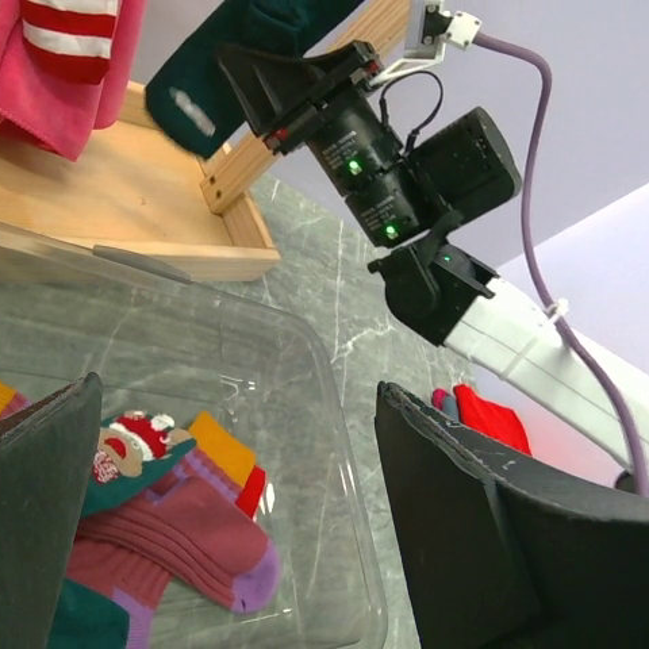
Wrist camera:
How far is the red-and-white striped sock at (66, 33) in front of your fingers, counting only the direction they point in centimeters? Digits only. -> 33.5
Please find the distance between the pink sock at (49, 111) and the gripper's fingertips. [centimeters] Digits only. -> 39.2
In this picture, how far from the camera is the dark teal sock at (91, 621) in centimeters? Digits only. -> 31.0
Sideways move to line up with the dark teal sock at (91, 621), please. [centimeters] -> left: 9.3
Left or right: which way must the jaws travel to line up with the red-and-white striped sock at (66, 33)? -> left
